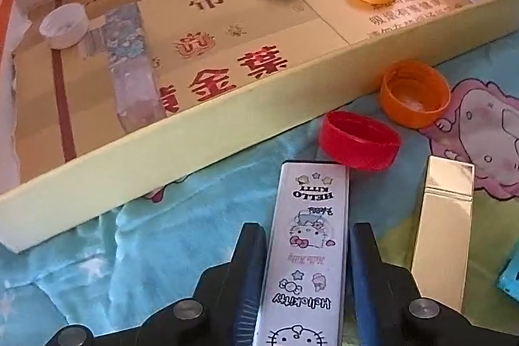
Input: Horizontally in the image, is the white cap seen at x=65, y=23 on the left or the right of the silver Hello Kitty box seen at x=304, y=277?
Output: left
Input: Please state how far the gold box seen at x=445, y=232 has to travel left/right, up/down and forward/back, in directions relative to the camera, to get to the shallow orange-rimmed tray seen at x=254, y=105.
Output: 6.3 cm left, then 4.2 cm up, then 2.4 cm forward
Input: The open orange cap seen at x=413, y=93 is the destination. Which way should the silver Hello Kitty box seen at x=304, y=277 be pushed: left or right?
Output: right
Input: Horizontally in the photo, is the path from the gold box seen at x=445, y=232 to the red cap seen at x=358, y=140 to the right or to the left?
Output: left
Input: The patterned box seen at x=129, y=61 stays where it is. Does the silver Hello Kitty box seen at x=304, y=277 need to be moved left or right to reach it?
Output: left
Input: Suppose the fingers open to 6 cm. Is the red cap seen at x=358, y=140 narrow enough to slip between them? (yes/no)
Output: yes
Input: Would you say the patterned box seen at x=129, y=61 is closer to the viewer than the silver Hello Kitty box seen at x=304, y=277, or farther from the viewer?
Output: farther
